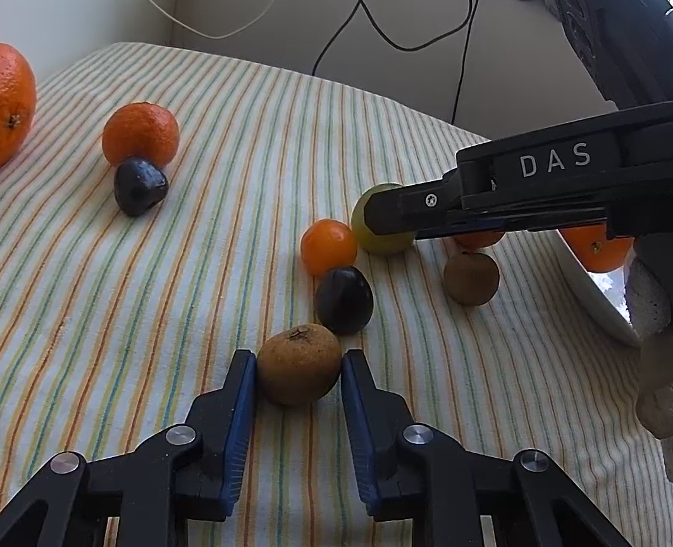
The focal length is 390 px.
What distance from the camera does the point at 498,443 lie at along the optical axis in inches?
5.13

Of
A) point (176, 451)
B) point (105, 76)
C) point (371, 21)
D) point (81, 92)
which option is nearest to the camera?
point (176, 451)

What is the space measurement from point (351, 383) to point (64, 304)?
101 mm

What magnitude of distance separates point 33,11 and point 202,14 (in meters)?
0.292

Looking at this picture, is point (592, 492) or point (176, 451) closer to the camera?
point (176, 451)

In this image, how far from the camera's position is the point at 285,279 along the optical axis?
15.4cm

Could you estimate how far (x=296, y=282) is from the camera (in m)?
0.155

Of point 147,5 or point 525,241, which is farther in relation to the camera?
point 147,5

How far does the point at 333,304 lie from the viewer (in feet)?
0.445

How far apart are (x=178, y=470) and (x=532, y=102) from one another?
23.80 inches

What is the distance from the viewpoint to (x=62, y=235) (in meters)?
0.130

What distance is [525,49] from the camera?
42.8cm

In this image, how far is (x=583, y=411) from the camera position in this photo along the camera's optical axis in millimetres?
153

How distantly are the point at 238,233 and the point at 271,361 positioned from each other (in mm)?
72

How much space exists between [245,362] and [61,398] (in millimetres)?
60

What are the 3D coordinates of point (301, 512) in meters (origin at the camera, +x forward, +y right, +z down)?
(0.096, -0.008, 0.068)

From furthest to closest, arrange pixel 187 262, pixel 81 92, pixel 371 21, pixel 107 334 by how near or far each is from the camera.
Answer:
pixel 371 21 > pixel 81 92 > pixel 187 262 > pixel 107 334

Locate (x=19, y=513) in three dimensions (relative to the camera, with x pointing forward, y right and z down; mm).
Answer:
(42, -55, 44)

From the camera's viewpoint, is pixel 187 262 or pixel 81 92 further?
pixel 81 92

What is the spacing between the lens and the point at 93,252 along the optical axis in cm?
13.0

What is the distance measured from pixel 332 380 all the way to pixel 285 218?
0.293ft

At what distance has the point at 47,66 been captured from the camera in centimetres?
20.0

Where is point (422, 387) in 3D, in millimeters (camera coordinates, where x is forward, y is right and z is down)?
(138, 32, 42)
